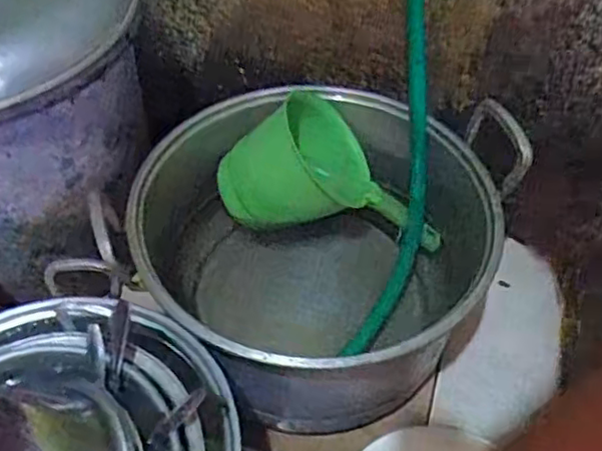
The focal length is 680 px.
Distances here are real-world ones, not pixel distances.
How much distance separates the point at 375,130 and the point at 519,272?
26.1cm

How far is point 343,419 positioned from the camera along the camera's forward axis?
0.685 metres

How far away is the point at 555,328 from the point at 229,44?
524 millimetres

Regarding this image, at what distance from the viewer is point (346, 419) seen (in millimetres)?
687

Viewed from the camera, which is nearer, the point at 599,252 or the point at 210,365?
the point at 210,365

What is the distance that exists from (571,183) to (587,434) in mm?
509

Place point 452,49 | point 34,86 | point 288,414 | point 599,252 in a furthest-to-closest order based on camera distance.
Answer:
point 599,252 > point 452,49 > point 288,414 > point 34,86

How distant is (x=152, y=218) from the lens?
0.773 m

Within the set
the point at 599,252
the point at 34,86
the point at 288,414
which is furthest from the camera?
the point at 599,252

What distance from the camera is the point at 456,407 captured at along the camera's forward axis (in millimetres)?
752

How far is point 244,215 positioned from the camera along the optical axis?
72.9 cm

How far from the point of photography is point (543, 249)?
85.8 cm

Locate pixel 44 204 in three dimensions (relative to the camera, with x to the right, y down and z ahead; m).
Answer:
(-0.261, -0.021, 0.676)

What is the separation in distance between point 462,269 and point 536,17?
27.0cm

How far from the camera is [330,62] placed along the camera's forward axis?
2.685 feet

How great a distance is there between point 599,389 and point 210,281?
0.502 m

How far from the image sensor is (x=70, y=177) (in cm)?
66.7

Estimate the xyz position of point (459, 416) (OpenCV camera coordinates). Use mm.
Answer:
(173, 209, 748)

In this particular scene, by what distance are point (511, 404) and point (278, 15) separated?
1.689 ft

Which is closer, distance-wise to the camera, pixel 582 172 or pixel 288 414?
pixel 288 414

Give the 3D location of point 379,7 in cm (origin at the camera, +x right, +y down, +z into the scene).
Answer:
(8.4, -23.6, 73.9)

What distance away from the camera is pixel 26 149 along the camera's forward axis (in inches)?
24.06

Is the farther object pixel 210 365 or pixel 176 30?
pixel 176 30
